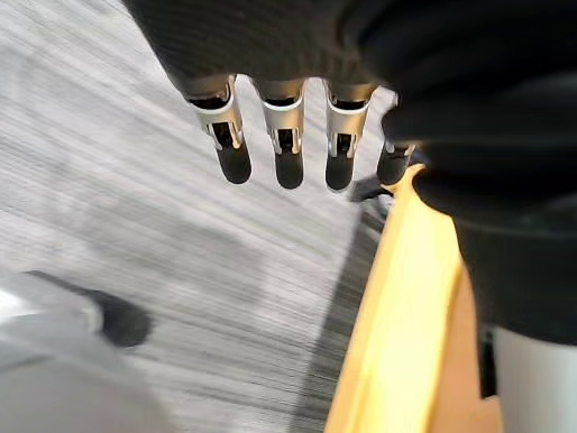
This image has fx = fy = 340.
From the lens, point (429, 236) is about 54 cm away.
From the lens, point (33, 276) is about 47 cm away.
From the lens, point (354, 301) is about 70 cm away.
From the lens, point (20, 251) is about 47 cm away.
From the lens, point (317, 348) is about 64 cm away.
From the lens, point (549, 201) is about 4 cm away.
